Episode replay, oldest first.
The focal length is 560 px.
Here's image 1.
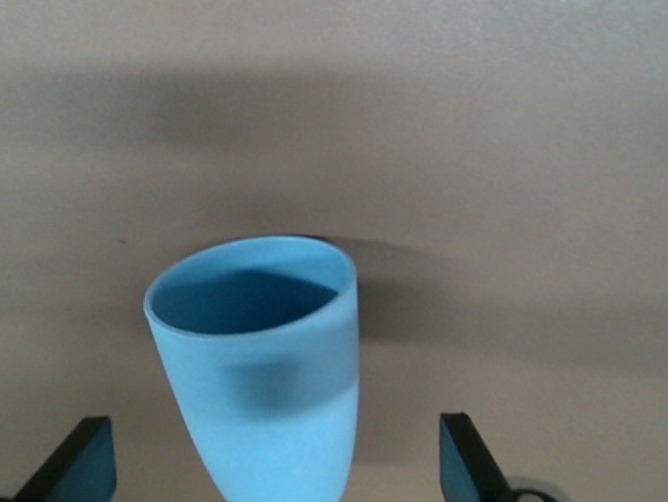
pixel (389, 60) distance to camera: 21.4 cm
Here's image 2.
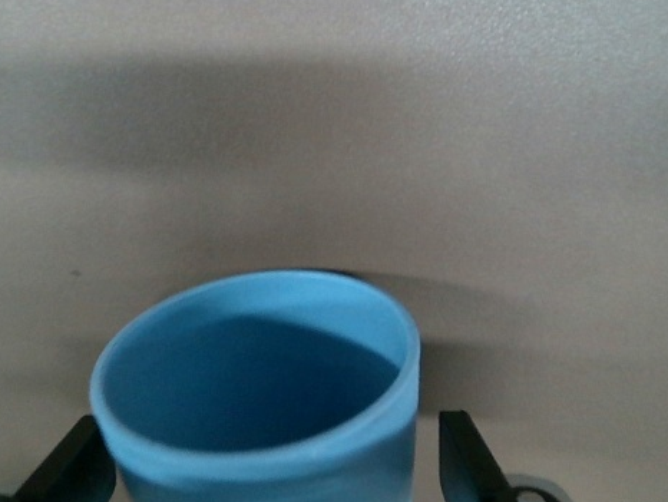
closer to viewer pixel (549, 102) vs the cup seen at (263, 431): Pixel (549, 102)
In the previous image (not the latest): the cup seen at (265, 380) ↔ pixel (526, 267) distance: 12.3 cm
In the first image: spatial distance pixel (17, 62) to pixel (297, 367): 17.3 cm
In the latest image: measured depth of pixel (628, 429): 17.7 cm
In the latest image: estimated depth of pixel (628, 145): 14.6 cm
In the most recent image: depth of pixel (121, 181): 15.9 cm
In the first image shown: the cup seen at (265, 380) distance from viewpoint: 19.7 cm
